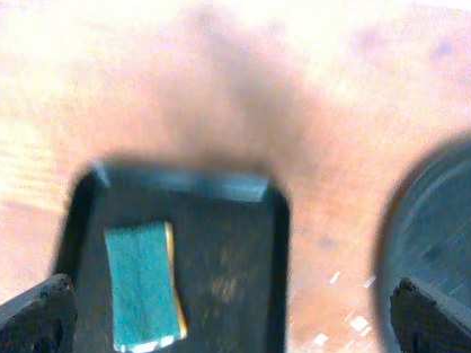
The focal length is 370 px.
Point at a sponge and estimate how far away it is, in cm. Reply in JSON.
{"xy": [142, 285], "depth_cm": 29.5}
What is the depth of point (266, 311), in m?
0.319
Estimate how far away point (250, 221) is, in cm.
35.0
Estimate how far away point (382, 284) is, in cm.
33.7
